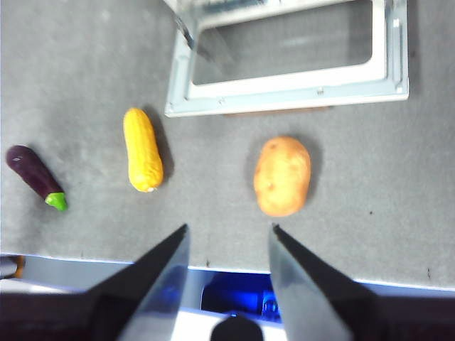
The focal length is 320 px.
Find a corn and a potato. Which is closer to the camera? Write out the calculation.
Corn: at (144, 160), depth ≈ 43.9 cm
Potato: at (283, 168), depth ≈ 34.2 cm
Comparison: 34.2 < 43.9
Closer to the camera: potato
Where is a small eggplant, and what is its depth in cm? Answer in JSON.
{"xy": [23, 160], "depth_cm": 54.0}
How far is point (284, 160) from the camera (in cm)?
34.4
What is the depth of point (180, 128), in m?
0.470
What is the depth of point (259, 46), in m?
0.444
